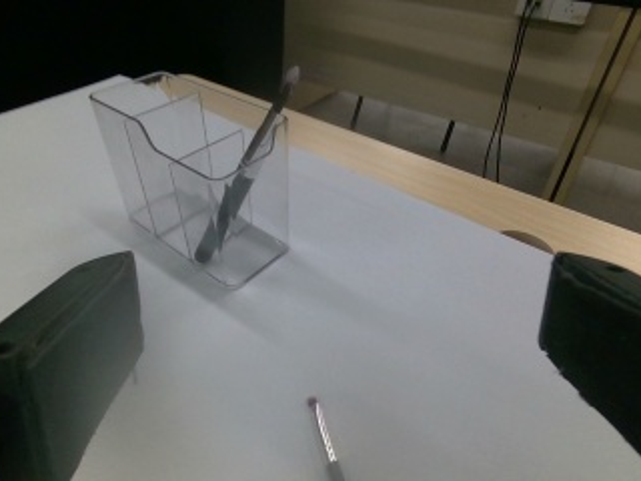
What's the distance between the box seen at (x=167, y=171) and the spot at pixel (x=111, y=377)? 7.7 inches
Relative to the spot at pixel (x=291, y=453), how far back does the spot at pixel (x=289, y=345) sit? 1.9 inches
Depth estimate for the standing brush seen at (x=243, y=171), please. 9.4 inches
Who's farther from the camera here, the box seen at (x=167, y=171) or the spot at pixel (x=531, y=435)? the box seen at (x=167, y=171)
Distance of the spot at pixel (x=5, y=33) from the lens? 27.3 inches
